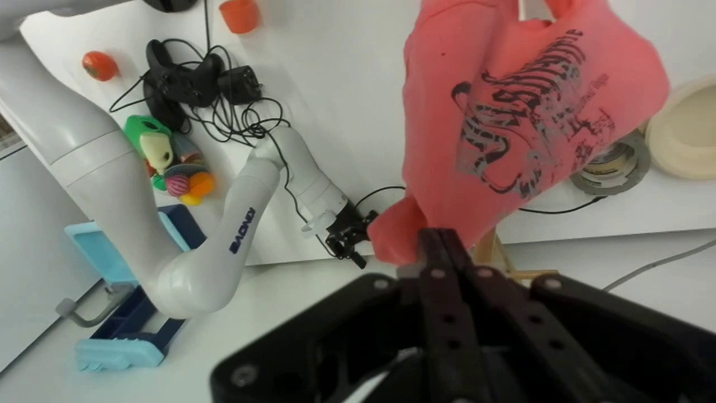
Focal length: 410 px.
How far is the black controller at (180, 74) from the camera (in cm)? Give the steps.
True size ≈ 13.1 cm
Edges: (149, 67), (216, 83)
Size in pixels = √((216 - 149)² + (83 - 67)²) = 69 px
Depth = focal length × true size / size in pixels = 410 × 13.1 / 69 = 77.8 cm
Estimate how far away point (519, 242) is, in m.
0.81
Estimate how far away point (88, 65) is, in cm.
82.7
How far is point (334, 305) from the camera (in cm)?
11.0
